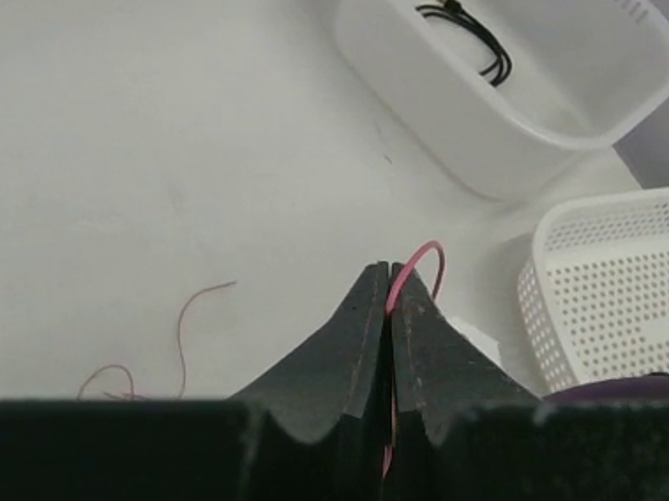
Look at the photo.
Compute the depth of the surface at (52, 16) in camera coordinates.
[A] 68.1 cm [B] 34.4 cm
[A]

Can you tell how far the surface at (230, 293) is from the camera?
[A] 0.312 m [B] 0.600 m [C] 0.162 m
[B]

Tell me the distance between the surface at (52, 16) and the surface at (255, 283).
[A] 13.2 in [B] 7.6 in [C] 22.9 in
[A]

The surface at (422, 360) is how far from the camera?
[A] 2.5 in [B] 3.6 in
[B]

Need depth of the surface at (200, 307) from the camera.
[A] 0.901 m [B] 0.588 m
[B]

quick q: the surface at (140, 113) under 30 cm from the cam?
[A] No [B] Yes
[A]

